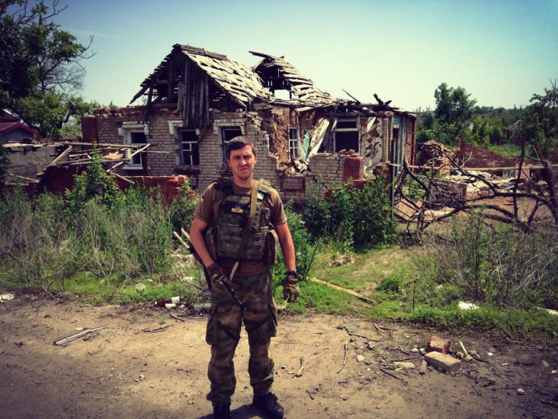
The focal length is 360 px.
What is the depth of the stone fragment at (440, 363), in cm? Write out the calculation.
Edge pixels: (424, 354), (459, 368)
True span ≈ 33.5 cm
Span in the image = √((459 - 424)² + (368 - 354)²) = 38 px
Depth = focal length · true span / span in the image = 360 · 33.5 / 38 = 317.4 cm
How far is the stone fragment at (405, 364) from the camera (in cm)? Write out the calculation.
Edge pixels: (394, 364), (415, 364)
True span ≈ 18.9 cm
Span in the image = 415 - 394 = 21 px
Depth = focal length · true span / span in the image = 360 · 18.9 / 21 = 324.0 cm
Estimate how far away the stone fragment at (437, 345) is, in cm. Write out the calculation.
Edge pixels: (427, 342), (450, 346)
True span ≈ 21.5 cm
Span in the image = √((450 - 427)² + (346 - 342)²) = 23 px
Depth = focal length · true span / span in the image = 360 · 21.5 / 23 = 336.5 cm
